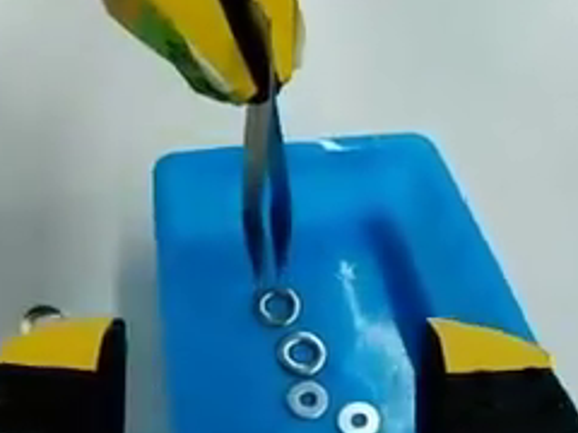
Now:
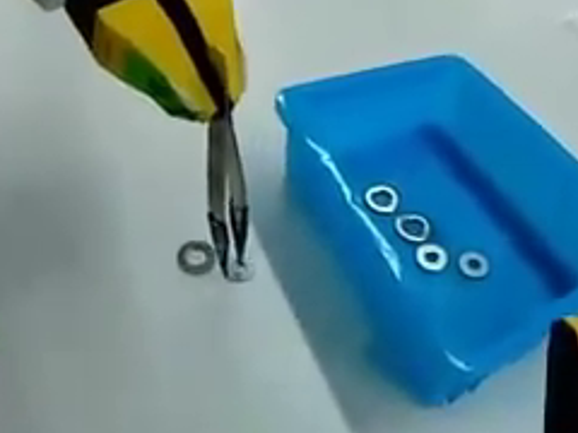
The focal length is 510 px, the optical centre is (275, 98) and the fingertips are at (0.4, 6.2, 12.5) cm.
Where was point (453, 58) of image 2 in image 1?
[421, 139]
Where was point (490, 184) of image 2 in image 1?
[424, 308]
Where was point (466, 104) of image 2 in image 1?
[419, 199]
